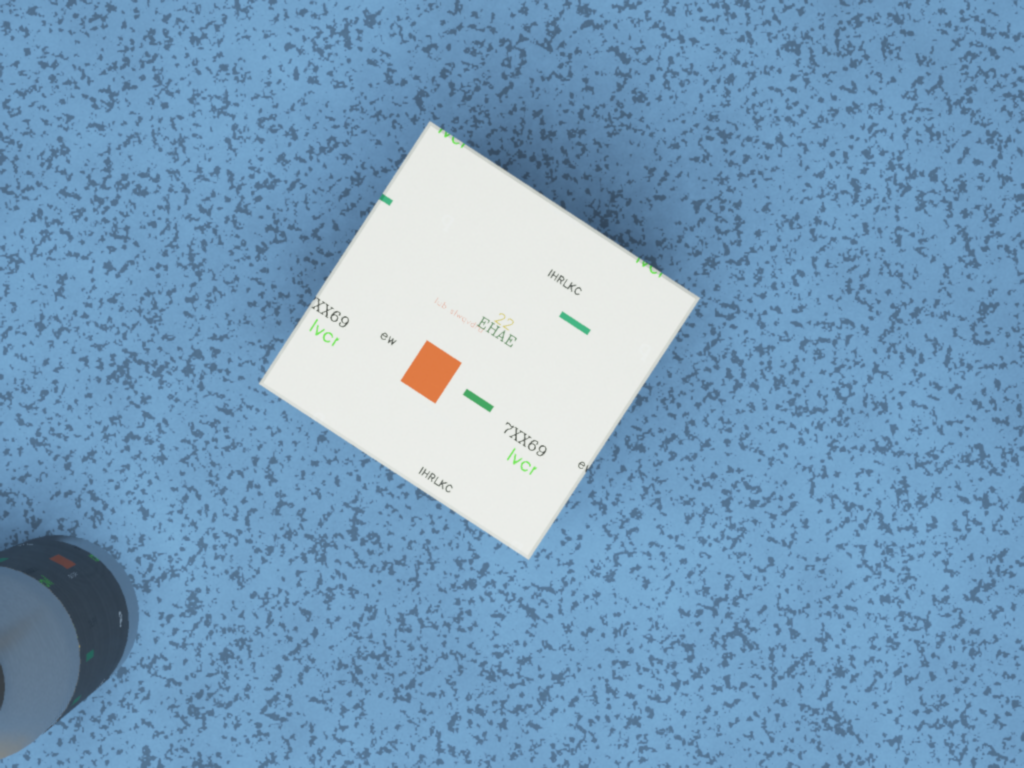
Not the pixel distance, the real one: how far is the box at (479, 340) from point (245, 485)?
around 147 millimeters
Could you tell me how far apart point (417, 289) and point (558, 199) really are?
around 130 millimeters
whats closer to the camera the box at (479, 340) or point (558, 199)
the box at (479, 340)
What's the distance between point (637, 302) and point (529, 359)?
around 28 millimeters
